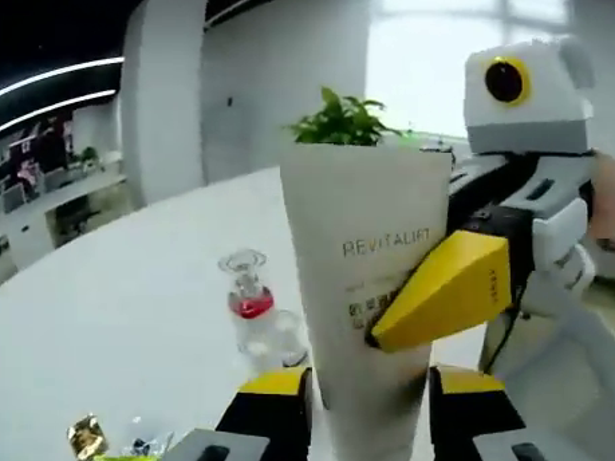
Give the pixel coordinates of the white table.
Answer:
(107, 320)

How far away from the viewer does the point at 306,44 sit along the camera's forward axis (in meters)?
2.34

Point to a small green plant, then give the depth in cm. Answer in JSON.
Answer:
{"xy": [342, 122], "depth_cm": 96.9}

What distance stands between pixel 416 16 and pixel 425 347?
2.57 meters

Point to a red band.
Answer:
(256, 307)

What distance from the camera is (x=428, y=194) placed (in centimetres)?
7.7

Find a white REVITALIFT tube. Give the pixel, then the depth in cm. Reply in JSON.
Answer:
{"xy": [366, 304], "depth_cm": 7.7}

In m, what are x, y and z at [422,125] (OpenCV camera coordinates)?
(0.895, -0.868, 2.049)

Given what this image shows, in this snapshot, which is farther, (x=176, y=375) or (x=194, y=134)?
(x=194, y=134)

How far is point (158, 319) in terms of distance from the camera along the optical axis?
1.362ft

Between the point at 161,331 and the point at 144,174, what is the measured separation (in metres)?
2.48

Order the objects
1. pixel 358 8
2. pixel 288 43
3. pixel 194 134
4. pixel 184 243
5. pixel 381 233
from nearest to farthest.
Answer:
pixel 381 233
pixel 184 243
pixel 358 8
pixel 288 43
pixel 194 134

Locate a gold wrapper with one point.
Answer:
(86, 438)

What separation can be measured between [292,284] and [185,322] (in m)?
0.20

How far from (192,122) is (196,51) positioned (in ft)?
2.48

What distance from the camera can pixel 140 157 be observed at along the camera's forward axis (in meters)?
2.27

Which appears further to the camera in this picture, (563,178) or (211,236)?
(211,236)

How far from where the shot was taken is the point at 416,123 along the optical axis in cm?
207.5

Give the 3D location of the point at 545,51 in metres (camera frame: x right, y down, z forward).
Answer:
(0.109, -0.093, 0.081)

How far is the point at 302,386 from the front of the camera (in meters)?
0.09

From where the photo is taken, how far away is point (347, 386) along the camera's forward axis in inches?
3.32

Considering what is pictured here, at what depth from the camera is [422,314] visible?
7.0cm
